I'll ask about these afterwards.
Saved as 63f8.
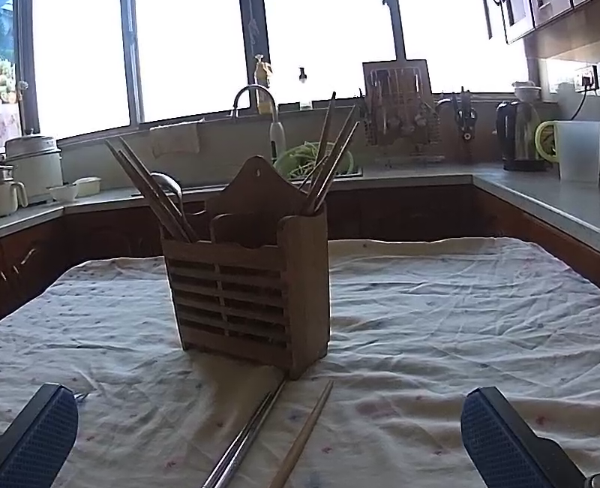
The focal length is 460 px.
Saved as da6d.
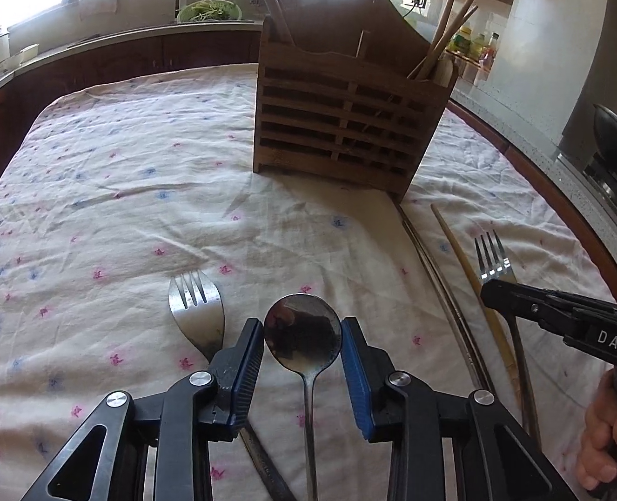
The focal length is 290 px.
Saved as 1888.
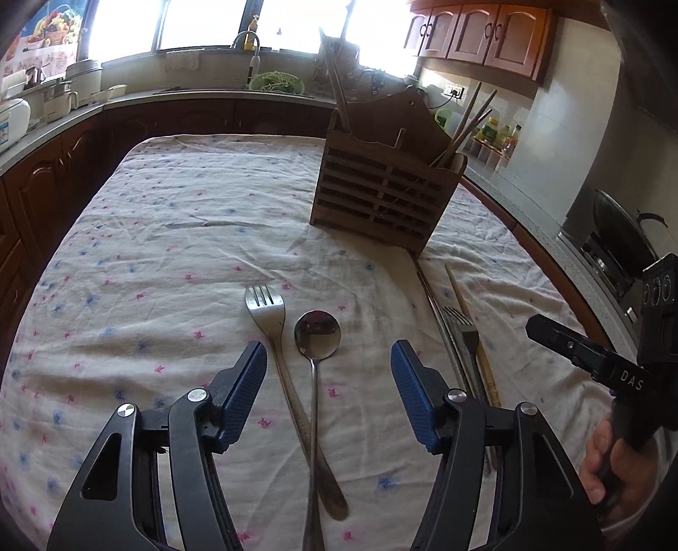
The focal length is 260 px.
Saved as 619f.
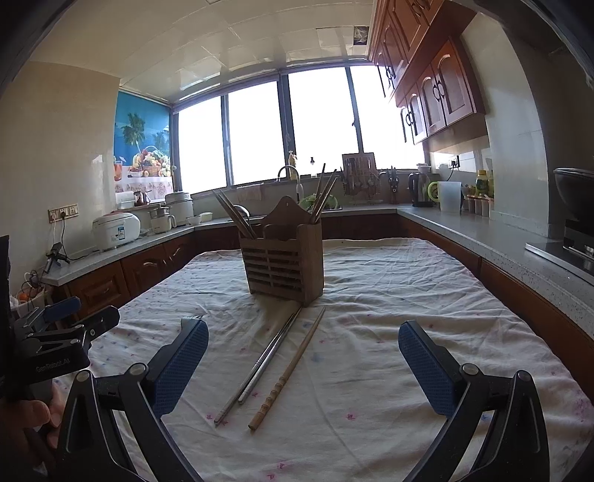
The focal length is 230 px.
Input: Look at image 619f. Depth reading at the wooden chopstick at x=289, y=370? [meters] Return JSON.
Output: {"estimate_m": 0.23}
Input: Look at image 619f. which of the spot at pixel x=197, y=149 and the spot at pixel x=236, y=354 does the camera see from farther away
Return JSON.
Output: {"estimate": "spot at pixel x=197, y=149"}
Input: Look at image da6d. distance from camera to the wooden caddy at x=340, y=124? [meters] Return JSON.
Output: {"estimate_m": 0.21}
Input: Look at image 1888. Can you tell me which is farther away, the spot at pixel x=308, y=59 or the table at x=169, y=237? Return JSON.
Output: {"estimate": "spot at pixel x=308, y=59"}
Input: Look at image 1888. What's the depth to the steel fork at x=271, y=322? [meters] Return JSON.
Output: {"estimate_m": 0.18}
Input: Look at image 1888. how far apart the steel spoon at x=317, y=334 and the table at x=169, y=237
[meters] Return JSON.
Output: {"estimate_m": 0.18}
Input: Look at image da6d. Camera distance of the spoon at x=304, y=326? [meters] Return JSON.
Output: {"estimate_m": 0.12}
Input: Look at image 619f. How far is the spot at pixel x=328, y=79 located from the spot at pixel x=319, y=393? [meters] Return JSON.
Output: {"estimate_m": 2.47}
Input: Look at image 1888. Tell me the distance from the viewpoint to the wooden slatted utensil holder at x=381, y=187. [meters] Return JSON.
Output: {"estimate_m": 0.26}
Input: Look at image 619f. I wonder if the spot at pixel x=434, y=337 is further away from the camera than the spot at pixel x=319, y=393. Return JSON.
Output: {"estimate": true}
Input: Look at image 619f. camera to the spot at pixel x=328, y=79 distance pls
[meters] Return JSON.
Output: {"estimate_m": 1.78}
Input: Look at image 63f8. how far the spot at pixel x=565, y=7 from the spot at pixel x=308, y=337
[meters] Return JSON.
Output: {"estimate_m": 1.18}
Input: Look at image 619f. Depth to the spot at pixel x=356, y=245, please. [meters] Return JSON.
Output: {"estimate_m": 0.68}
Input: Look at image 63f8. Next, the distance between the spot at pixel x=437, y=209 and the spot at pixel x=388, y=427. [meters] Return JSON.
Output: {"estimate_m": 1.17}
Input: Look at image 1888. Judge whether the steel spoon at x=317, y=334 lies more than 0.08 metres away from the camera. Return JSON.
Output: {"estimate": true}
